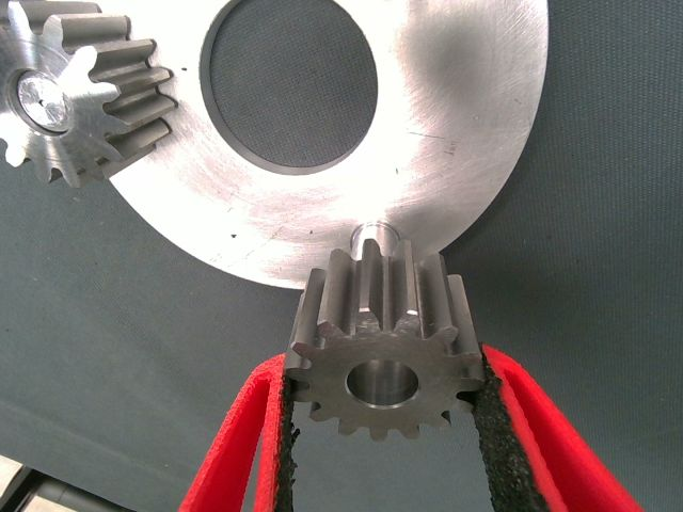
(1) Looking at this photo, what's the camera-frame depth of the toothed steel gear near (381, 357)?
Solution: around 0.081 metres
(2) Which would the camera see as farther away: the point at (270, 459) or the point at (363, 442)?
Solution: the point at (363, 442)
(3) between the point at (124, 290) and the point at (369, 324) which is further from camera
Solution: the point at (124, 290)
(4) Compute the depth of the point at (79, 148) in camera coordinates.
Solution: around 0.104 metres
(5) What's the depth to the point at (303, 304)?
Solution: around 0.088 metres
